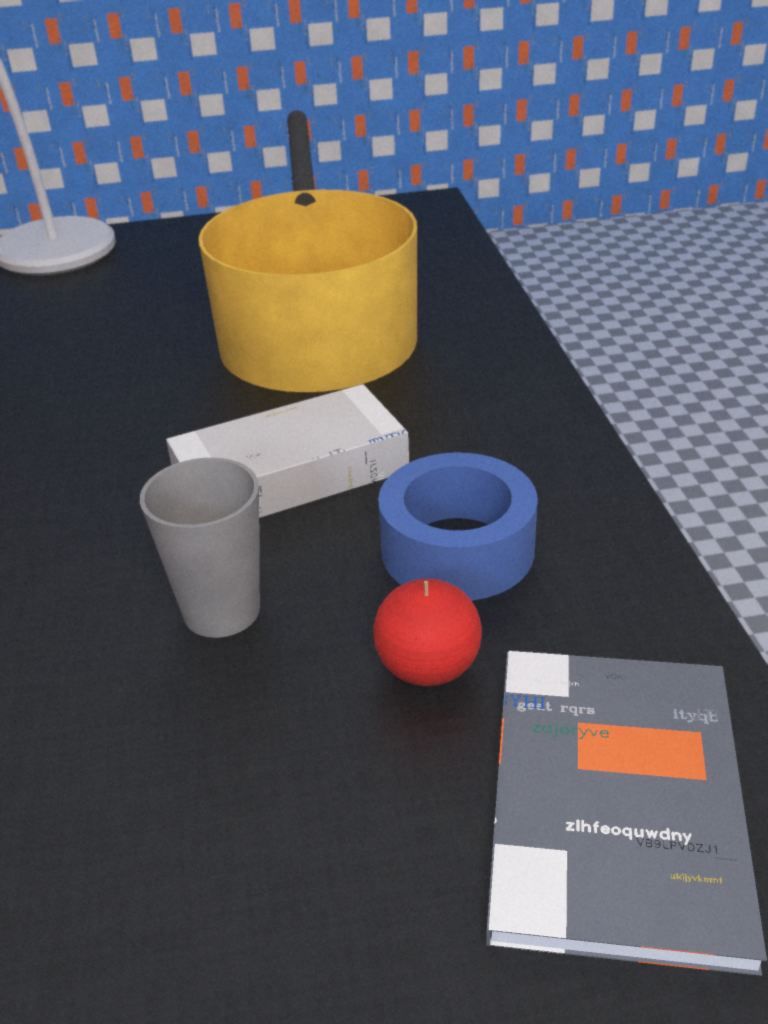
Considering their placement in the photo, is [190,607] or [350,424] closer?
[190,607]

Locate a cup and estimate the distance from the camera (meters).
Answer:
(210, 550), 0.650 meters

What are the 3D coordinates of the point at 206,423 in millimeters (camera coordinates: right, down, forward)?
(-156, -78, 921)

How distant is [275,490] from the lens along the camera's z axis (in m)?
0.801

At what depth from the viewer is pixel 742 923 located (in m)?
0.510

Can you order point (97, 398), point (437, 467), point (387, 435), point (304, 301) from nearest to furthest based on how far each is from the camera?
point (437, 467) < point (387, 435) < point (304, 301) < point (97, 398)

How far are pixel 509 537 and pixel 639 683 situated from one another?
0.427 ft

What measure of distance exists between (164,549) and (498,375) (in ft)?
1.374

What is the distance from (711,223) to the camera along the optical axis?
10.956ft

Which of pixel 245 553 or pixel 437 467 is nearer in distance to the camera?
pixel 245 553

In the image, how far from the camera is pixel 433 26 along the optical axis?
9.754 feet

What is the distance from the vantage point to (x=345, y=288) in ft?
2.950

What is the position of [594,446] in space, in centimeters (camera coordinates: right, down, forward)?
(17.4, -5.4, 86.7)

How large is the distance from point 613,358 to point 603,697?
2.163 m

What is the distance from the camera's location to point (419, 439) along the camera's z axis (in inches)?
34.90

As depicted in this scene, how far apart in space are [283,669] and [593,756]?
20.6cm

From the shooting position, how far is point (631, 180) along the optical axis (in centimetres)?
334.7

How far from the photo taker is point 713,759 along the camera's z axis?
23.20 inches
